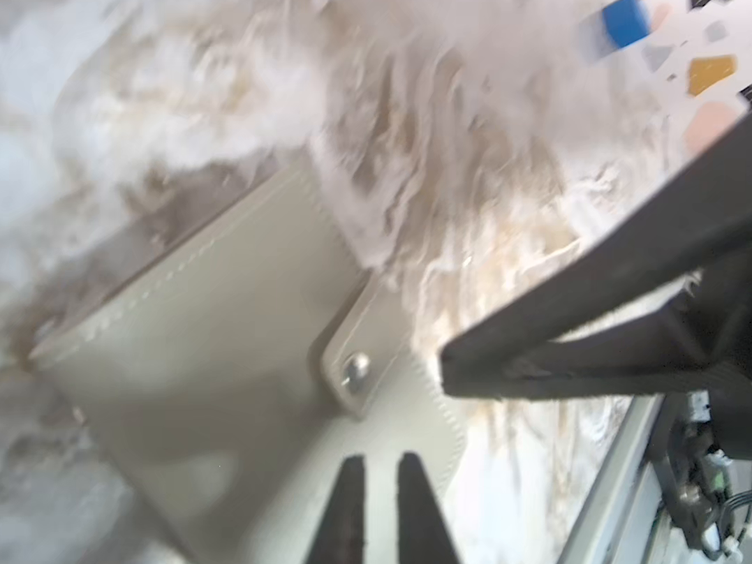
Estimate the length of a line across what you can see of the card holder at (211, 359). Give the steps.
True size ≈ 7.6 cm
Edges: (162, 519), (409, 341)
Size in pixels = √((409 - 162)² + (519 - 341)²) = 304 px
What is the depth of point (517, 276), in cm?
23.7
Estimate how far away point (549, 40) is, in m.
0.344
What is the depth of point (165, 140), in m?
0.129
